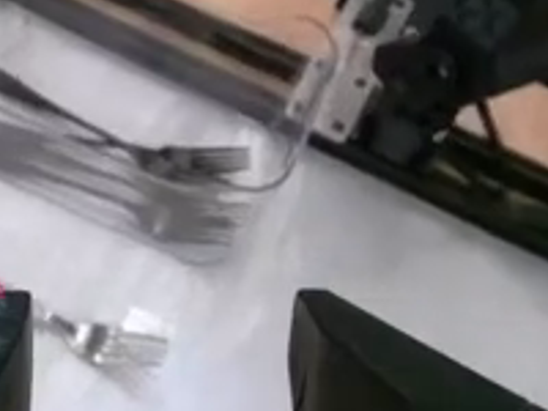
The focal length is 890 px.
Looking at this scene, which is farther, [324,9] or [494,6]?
[324,9]

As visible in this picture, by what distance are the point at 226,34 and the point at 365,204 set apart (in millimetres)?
182

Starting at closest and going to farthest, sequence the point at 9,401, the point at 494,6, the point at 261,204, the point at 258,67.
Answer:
1. the point at 9,401
2. the point at 494,6
3. the point at 261,204
4. the point at 258,67

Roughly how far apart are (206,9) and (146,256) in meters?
0.247

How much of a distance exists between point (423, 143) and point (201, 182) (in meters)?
0.171

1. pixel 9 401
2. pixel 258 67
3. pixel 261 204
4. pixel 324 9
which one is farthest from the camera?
pixel 324 9

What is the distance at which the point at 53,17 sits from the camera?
712 millimetres

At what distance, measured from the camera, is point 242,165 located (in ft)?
2.191

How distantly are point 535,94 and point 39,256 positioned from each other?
0.453m

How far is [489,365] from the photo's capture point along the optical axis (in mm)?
641

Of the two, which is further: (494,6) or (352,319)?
(494,6)

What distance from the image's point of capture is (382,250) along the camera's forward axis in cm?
67.3

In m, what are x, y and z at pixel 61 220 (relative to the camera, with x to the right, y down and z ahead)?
(-0.148, 0.011, 0.608)

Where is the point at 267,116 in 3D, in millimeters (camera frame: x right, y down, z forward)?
(-8, -70, 711)

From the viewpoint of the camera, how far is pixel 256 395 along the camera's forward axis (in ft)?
1.890

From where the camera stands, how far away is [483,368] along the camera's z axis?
63.8 centimetres

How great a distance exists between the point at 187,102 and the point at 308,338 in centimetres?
61.3

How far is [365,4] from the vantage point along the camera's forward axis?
795 mm

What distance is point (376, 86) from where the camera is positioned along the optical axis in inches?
28.75

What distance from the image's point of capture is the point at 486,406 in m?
0.079

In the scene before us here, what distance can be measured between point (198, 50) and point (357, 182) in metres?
0.162

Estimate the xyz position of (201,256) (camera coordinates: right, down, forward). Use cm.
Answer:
(-5.2, 3.5, 62.6)
